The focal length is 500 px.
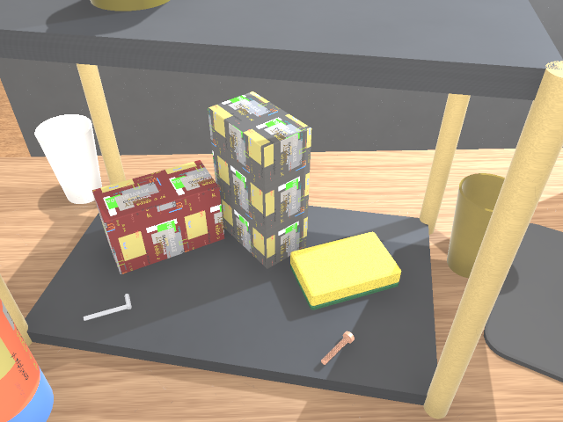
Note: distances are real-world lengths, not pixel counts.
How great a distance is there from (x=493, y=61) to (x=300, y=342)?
1.086ft

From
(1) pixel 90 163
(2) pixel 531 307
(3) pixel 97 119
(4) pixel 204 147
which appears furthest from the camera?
(4) pixel 204 147

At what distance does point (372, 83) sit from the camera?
0.889 feet

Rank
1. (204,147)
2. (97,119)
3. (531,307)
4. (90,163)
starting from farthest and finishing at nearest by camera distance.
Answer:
(204,147) > (90,163) > (97,119) > (531,307)

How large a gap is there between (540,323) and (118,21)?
0.490 meters

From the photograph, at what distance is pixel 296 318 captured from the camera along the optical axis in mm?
521

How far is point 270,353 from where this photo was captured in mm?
489

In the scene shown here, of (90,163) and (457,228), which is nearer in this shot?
(457,228)

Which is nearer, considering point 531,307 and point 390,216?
point 531,307

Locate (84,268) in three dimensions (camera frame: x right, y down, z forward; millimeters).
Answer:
(-226, 66, 574)

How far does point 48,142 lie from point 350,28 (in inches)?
18.03

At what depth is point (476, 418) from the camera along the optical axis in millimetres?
457

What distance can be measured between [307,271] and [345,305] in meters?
0.054

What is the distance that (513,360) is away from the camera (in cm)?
49.7

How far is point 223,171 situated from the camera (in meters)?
0.559

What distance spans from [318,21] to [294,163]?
215 millimetres

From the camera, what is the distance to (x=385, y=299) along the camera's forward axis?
540mm

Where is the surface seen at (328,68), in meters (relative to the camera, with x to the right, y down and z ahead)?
(0.025, -0.077, 0.270)

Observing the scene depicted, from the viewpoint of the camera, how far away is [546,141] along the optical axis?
26.4 cm

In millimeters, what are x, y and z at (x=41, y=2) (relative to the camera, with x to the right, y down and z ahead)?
(-156, -136, 326)

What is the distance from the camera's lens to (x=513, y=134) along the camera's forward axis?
1173 millimetres

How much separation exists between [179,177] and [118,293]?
14.5cm
